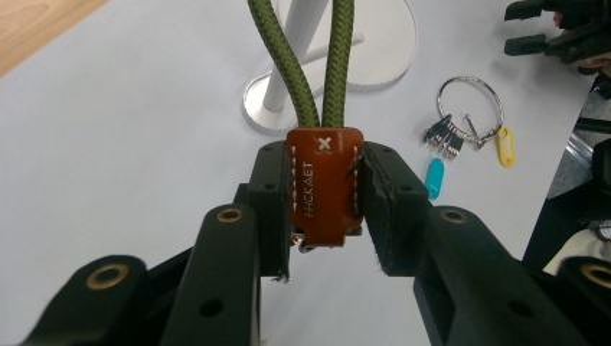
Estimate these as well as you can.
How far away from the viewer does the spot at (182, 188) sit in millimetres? 273
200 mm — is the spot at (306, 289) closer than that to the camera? no
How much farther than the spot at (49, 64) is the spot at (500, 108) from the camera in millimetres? 126
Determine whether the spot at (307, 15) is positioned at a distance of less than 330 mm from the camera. yes
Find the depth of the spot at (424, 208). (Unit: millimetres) 79
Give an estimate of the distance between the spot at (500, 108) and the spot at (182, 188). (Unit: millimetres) 388
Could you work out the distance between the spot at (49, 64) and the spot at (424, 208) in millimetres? 332
